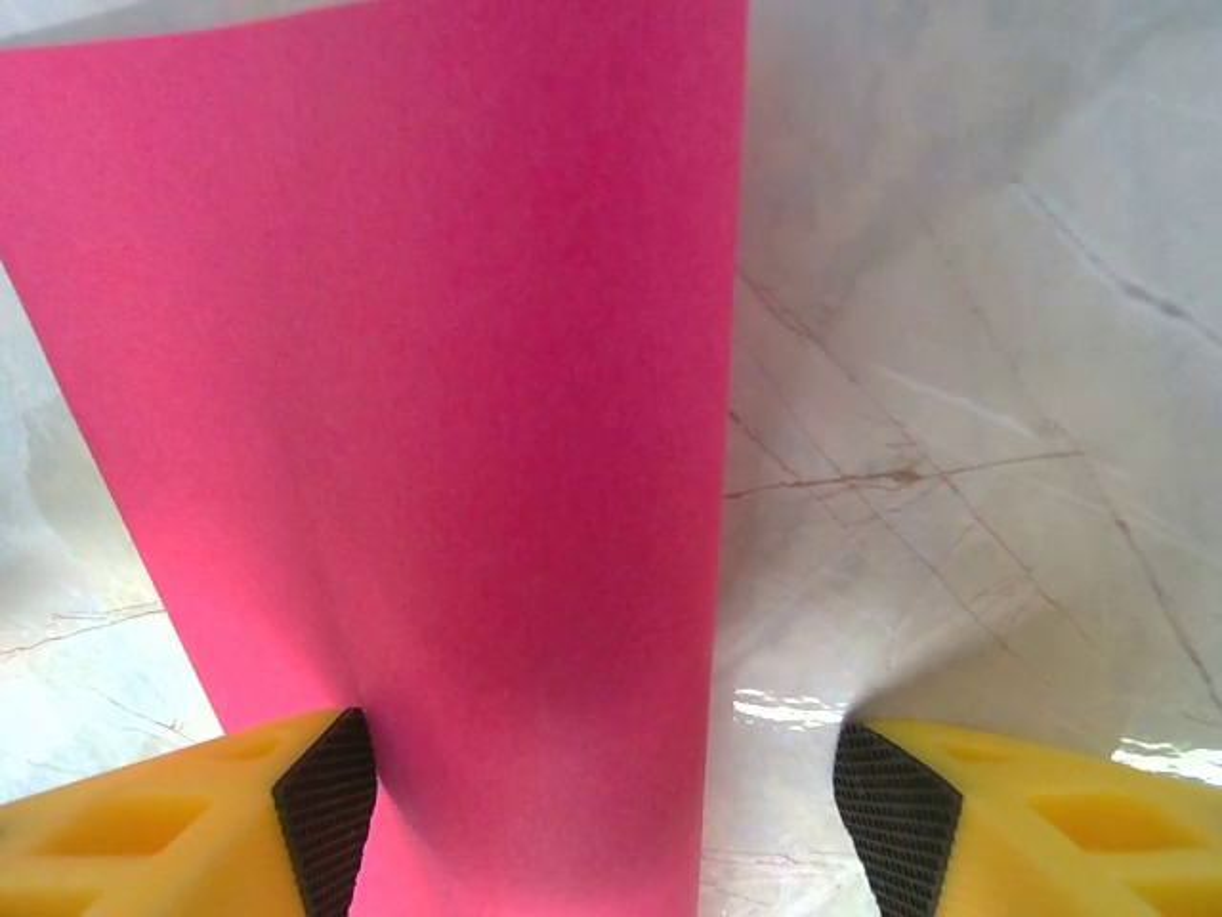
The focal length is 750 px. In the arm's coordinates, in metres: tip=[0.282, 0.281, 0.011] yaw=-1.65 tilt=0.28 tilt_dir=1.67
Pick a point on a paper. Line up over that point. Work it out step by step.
Paper: pixel (421, 384)
Spot straight below the gripper: (614, 744)
Offset right in the image ≈ -0.020 m
Offset up in the image ≈ 0.047 m
Image right, in the arm's axes = (cos(yaw), sin(yaw)) = (cos(-1.65), sin(-1.65)) = (-0.079, -0.997)
Image up, in the arm's axes = (-sin(yaw), cos(yaw)) = (0.997, -0.079)
Move = offset right × image right + offset up × image up = -0.020 × (-0.079, -0.997) + 0.047 × (0.997, -0.079) = (0.048, 0.016) m
Target = tip + move = (0.282, 0.281) + (0.048, 0.016) = (0.330, 0.297) m
Distance to move = √(0.048² + 0.016²) = 0.051 m
Already lined up (within 0.02 m)? 0.051 ≥ 0.02, so no
